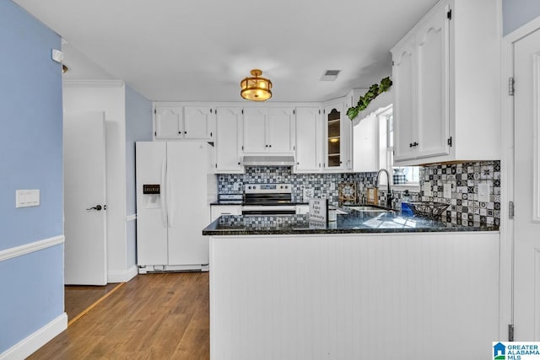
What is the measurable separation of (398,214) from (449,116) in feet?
3.32

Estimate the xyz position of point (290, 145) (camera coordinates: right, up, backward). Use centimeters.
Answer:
(31, 53, -432)

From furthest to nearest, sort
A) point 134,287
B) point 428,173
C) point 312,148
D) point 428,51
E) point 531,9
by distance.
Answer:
1. point 312,148
2. point 134,287
3. point 428,173
4. point 428,51
5. point 531,9

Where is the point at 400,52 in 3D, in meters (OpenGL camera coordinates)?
(1.07, 1.05, -2.34)

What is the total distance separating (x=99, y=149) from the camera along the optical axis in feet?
10.3

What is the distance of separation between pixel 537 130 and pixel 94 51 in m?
3.33

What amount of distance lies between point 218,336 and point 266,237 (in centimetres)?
66

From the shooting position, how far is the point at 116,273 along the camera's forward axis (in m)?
3.41

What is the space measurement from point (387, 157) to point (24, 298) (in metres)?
3.75

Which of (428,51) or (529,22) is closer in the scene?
(529,22)

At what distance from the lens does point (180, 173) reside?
366cm

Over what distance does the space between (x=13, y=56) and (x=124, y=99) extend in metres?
1.52

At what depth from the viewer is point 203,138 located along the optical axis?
4281 mm

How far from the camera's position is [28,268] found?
1.99m

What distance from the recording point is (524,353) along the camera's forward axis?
1.61 meters

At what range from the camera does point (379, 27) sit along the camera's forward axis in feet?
7.19

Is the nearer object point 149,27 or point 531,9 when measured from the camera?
point 531,9

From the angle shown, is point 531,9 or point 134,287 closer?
point 531,9

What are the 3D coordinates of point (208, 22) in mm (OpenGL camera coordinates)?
(-455, 1174, -2117)

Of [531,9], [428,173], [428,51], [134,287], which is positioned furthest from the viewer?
[134,287]

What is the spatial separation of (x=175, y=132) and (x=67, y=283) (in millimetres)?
2319

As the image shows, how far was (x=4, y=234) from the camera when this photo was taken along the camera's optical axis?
181cm

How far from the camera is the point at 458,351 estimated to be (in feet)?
5.74
